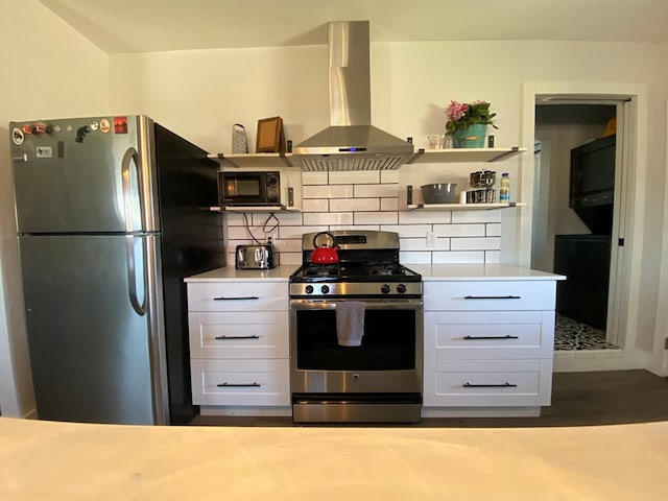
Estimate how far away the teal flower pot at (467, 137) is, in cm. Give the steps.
Edges: (451, 135), (486, 135)
Actual span ≈ 24.3 cm
Span in pixels = 486 - 451 = 35 px
Focal length ≈ 290 px
Depth = focal length · actual span / span in pixels = 290 · 24.3 / 35 = 201.3 cm
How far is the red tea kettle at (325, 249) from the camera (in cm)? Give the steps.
Edges: (324, 231), (324, 265)
Actual span ≈ 23.1 cm
Span in pixels = 265 - 231 = 34 px
Depth = focal length · actual span / span in pixels = 290 · 23.1 / 34 = 197.0 cm
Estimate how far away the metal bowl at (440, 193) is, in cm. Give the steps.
Edges: (421, 194), (455, 193)
Actual span ≈ 24.3 cm
Span in pixels = √((455 - 421)² + (194 - 193)²) = 34 px
Depth = focal length · actual span / span in pixels = 290 · 24.3 / 34 = 207.3 cm
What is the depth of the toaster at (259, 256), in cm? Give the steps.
Edges: (235, 257), (278, 256)
Actual span ≈ 31.2 cm
Span in pixels = √((278 - 235)² + (257 - 256)²) = 43 px
Depth = focal length · actual span / span in pixels = 290 · 31.2 / 43 = 210.4 cm
